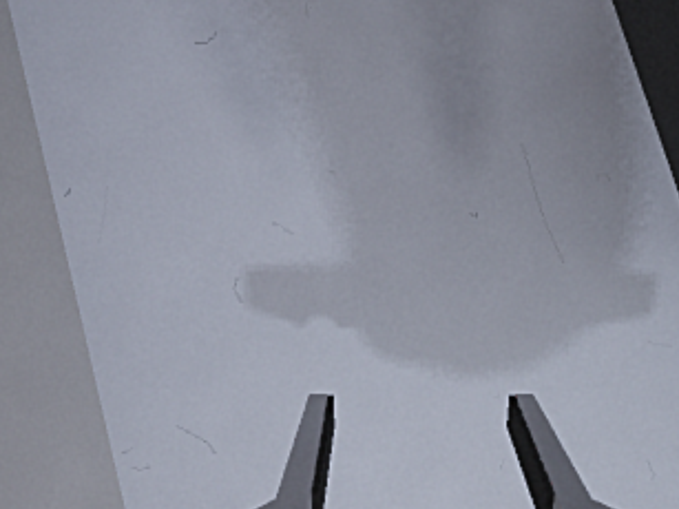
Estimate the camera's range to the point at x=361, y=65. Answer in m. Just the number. 0.171
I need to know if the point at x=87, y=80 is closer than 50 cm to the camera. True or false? true
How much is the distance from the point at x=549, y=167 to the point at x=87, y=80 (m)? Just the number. 0.146
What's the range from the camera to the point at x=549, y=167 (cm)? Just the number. 17.3
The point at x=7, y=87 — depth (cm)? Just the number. 17.6
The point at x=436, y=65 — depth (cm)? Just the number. 16.8
